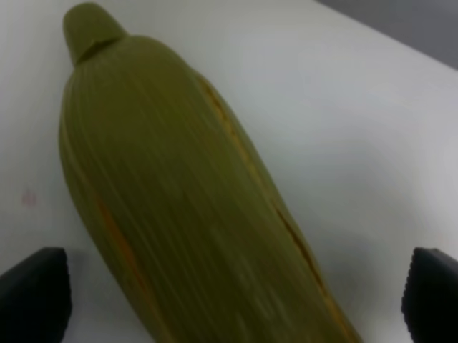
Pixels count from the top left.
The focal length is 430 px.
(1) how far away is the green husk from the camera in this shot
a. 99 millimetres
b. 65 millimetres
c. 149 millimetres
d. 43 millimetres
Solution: a
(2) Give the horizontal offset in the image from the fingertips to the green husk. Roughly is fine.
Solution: left 12 millimetres
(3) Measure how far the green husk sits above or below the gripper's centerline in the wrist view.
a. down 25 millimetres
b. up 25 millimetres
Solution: b
